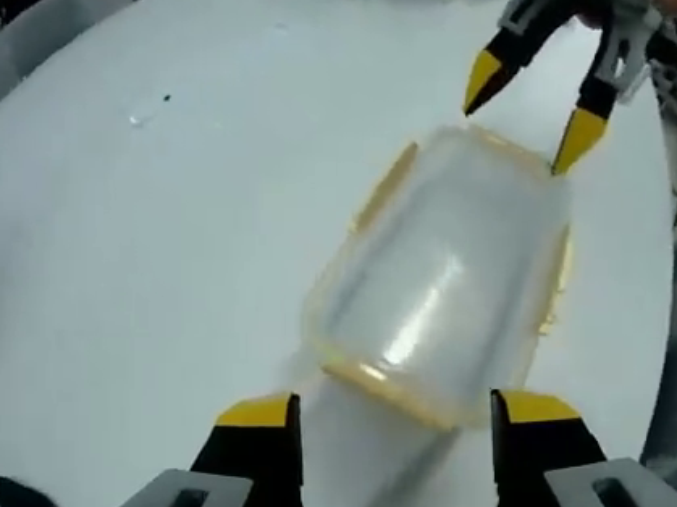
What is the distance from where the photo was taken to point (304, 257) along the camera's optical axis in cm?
24.8

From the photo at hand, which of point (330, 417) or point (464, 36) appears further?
point (464, 36)

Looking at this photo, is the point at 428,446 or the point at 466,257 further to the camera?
the point at 466,257

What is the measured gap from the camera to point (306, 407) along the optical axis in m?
0.197

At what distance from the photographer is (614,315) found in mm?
214

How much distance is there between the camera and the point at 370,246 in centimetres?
25.1

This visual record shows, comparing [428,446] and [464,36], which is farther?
[464,36]

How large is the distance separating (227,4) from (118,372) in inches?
25.35

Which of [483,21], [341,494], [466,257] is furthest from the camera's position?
[483,21]

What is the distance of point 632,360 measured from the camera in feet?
0.633

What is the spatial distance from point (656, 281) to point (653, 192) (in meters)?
0.139

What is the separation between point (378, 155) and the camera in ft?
0.973

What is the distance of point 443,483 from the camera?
169mm

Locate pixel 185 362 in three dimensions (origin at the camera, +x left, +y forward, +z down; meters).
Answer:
(0.107, 0.210, 0.074)

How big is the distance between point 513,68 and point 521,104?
0.649 feet

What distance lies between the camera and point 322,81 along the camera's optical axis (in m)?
0.358

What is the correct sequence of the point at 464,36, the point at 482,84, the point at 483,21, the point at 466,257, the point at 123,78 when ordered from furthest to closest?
the point at 483,21
the point at 464,36
the point at 123,78
the point at 466,257
the point at 482,84

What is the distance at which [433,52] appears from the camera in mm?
399

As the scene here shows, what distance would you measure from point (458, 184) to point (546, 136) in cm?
15.1

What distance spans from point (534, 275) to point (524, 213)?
0.199 feet

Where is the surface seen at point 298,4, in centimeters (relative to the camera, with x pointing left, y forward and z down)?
(9.2, 49.2, -43.8)

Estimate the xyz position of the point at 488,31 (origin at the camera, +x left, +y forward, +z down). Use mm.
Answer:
(-242, 455, -382)

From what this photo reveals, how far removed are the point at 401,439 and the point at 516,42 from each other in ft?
0.881
